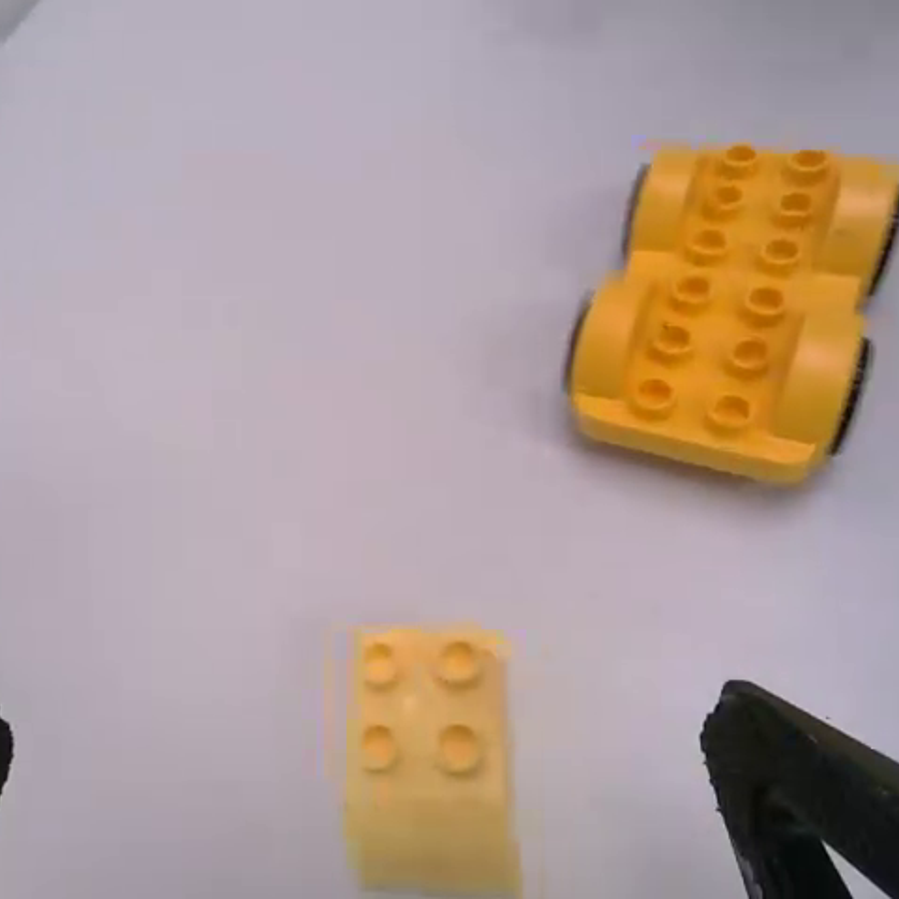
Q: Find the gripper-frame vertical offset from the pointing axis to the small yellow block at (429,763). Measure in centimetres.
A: 3.3 cm down.
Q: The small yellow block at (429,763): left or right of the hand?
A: Right.
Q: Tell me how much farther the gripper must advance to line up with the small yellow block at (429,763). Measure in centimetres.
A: About 2.2 cm.
